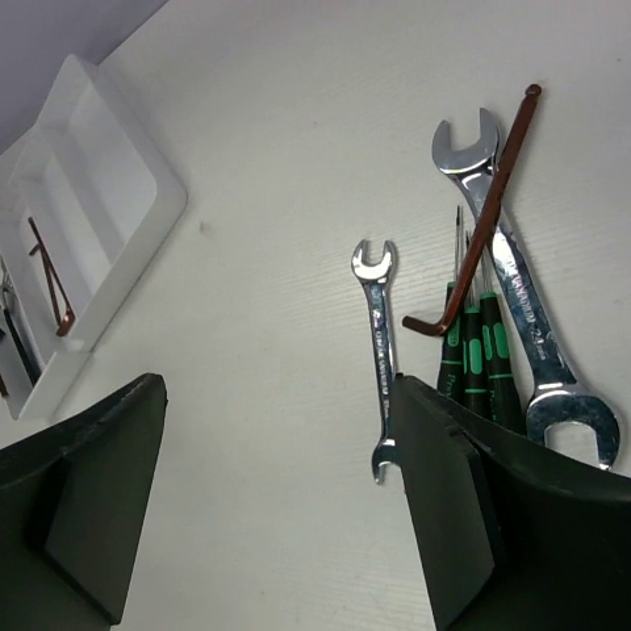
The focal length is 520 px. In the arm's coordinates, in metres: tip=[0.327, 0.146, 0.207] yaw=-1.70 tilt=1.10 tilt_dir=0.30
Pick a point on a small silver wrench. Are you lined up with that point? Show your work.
Small silver wrench: at (381, 345)
Where the gripper would land, going straight down: (493, 371)
Gap right in the picture ≈ -0.076 m
Gap up in the picture ≈ 0.017 m
Picture right, in the arm's axes = (cos(yaw), sin(yaw)) = (cos(-1.70), sin(-1.70)) = (-0.129, -0.992)
Picture up, in the arm's axes = (-sin(yaw), cos(yaw)) = (0.992, -0.129)
Move = gap right · picture right + gap up · picture up = -0.076 · (-0.129, -0.992) + 0.017 · (0.992, -0.129) = (0.027, 0.073) m
New position = tip + move = (0.327, 0.146) + (0.027, 0.073) = (0.354, 0.219) m
Distance to move = √(0.027² + 0.073²) = 0.078 m
Lined up (within 0.02 m)? 0.078 ≥ 0.02, so no
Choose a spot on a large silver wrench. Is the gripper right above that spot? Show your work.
Large silver wrench: at (513, 281)
Where the gripper would land, going straight down: (493, 371)
Gap right in the picture ≈ 0.012 m
Gap up in the picture ≈ 0.051 m
Picture right, in the arm's axes = (cos(yaw), sin(yaw)) = (cos(-1.70), sin(-1.70)) = (-0.129, -0.992)
Picture up, in the arm's axes = (-sin(yaw), cos(yaw)) = (0.992, -0.129)
Move = gap right · picture right + gap up · picture up = 0.012 · (-0.129, -0.992) + 0.051 · (0.992, -0.129) = (0.049, -0.018) m
New position = tip + move = (0.327, 0.146) + (0.049, -0.018) = (0.376, 0.128) m
Distance to move = √(0.049² + (-0.018)²) = 0.052 m
Lined up (within 0.02 m)? 0.052 ≥ 0.02, so no
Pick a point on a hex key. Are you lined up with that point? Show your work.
Hex key: at (489, 212)
Where the gripper would land, going straight down: (493, 371)
Gap right in the picture ≈ 0.002 m
Gap up in the picture ≈ 0.093 m
Picture right, in the arm's axes = (cos(yaw), sin(yaw)) = (cos(-1.70), sin(-1.70)) = (-0.129, -0.992)
Picture up, in the arm's axes = (-sin(yaw), cos(yaw)) = (0.992, -0.129)
Move = gap right · picture right + gap up · picture up = 0.002 · (-0.129, -0.992) + 0.093 · (0.992, -0.129) = (0.092, -0.014) m
New position = tip + move = (0.327, 0.146) + (0.092, -0.014) = (0.419, 0.132) m
Distance to move = √(0.092² + (-0.014)²) = 0.093 m
Lined up (within 0.02 m)? 0.093 ≥ 0.02, so no
